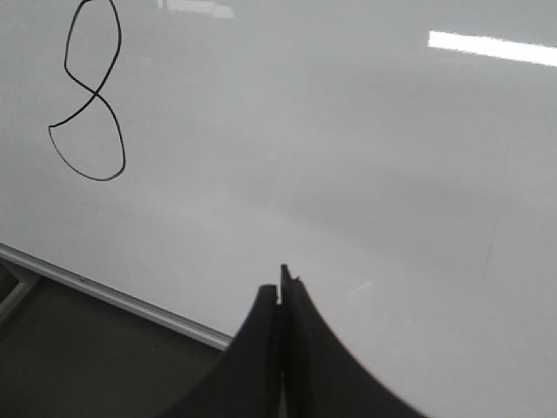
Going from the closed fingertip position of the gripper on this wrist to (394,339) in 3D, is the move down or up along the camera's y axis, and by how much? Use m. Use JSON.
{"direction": "down", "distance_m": 0.080}

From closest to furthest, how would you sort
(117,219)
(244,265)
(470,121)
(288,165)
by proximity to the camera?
(470,121), (288,165), (244,265), (117,219)

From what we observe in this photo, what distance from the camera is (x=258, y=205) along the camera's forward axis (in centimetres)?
35.9

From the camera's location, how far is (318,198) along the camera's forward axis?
335 millimetres

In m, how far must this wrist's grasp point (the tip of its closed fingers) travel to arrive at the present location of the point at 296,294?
0.016

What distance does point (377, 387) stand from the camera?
0.223ft

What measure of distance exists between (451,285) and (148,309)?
298mm

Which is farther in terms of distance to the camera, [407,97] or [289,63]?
[289,63]

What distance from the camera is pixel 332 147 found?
1.046ft

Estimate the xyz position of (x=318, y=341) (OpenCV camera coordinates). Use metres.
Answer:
(0.008, 0.027, 0.083)

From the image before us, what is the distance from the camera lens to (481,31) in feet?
0.859

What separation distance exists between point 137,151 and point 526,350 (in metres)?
0.351

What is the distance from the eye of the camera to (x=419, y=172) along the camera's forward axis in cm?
30.0

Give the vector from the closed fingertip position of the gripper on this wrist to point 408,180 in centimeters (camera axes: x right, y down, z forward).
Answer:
(9.1, -4.5, 18.8)

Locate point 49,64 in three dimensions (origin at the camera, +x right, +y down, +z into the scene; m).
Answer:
(-0.211, -0.125, 0.402)

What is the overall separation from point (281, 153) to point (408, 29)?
12.4 cm

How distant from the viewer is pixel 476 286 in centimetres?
30.7

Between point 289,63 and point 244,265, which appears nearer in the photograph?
point 289,63

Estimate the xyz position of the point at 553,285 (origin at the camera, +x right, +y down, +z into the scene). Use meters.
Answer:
(0.185, 0.057, 0.287)

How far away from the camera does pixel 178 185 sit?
0.387m

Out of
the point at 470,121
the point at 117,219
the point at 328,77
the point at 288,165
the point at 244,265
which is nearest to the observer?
the point at 470,121

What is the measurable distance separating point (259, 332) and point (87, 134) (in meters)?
0.379

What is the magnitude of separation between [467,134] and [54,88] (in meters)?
0.363

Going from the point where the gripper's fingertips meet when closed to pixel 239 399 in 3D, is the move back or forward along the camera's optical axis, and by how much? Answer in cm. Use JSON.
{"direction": "back", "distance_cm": 5.1}

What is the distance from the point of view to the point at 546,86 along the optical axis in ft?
0.844

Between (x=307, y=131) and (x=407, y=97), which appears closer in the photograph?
(x=407, y=97)

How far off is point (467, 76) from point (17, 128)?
41.7 cm
